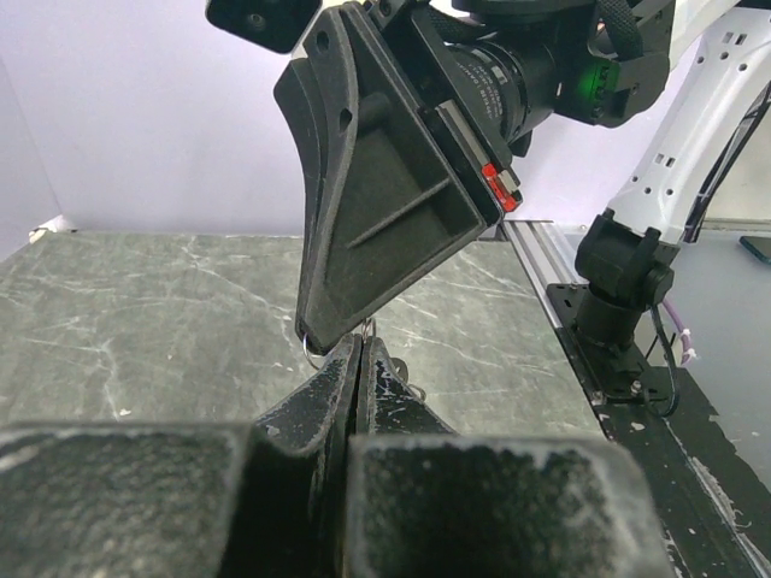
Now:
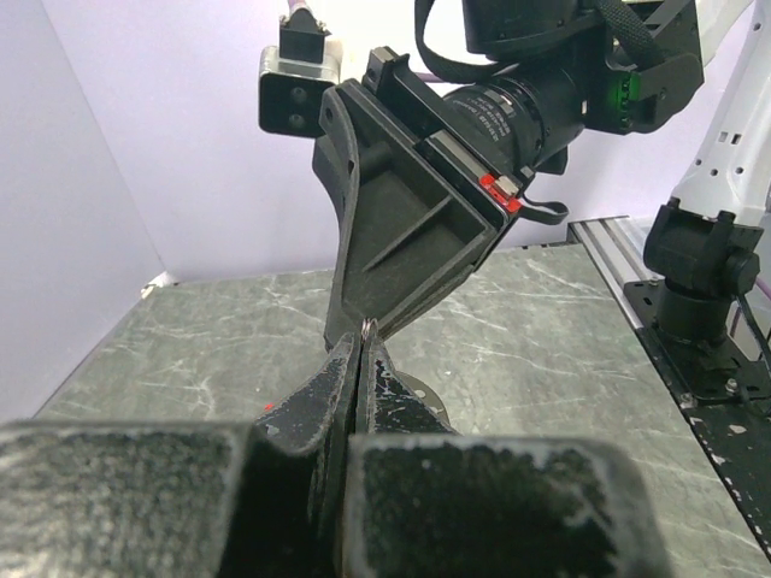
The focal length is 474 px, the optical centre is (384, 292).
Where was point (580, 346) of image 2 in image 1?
[505, 339]
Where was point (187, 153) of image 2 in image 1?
[104, 83]
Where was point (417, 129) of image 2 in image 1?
[418, 88]
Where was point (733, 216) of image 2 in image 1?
[658, 233]
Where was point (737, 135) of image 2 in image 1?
[672, 159]
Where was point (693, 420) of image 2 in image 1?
[601, 417]
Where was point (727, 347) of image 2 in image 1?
[632, 352]
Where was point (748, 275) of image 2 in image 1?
[663, 288]
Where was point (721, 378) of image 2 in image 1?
[627, 380]
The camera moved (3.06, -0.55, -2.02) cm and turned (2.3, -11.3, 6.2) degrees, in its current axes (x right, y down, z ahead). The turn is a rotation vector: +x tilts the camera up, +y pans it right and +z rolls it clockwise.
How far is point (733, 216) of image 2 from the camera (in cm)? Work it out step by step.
In image 1: (658, 233)
Lens distortion: small
Corrected for the turn = (658, 233) rotated by (-2.3, 11.3, -6.2) degrees = (790, 206)
Disparity in x = 790 - 733 = 57 px
Pixels from centre = 790 - 384 = 406 px
Depth = (focal length * move right - pixels from centre * move ahead) / disparity = (474 * 3.06 - 406 * (-2.02)) / 57 = (1450.44 - (-820.12)) / 57 = 2270.56 / 57 = 39.8 cm
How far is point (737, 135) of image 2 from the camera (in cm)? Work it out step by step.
In image 1: (672, 159)
Lens distortion: small
Corrected for the turn = (672, 159) rotated by (-2.3, 11.3, -6.2) degrees = (796, 120)
Disparity in x = 796 - 737 = 59 px
Pixels from centre = 796 - 384 = 412 px
Depth = (focal length * move right - pixels from centre * move ahead) / disparity = (474 * 3.06 - 412 * (-2.02)) / 59 = (1450.44 - (-832.24)) / 59 = 2282.68 / 59 = 38.7 cm
